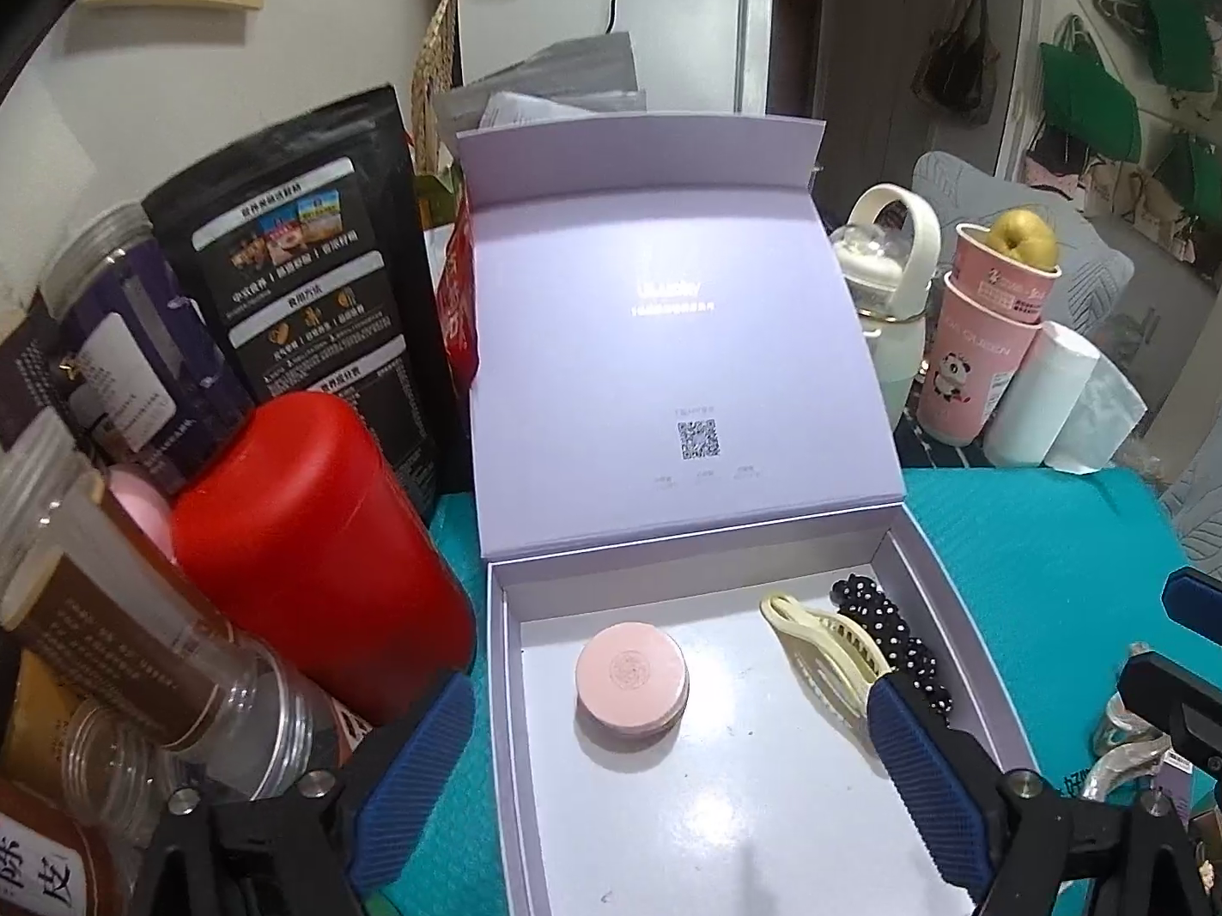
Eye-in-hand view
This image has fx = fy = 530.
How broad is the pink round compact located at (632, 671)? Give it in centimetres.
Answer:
Somewhere near 4.9 centimetres.
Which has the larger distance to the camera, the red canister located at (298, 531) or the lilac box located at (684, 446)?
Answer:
Looks like the lilac box.
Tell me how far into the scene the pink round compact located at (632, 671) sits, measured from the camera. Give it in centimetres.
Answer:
It's 22.6 centimetres away.
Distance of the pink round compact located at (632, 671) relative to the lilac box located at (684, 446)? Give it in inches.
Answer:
Around 4.3 inches, point to point.
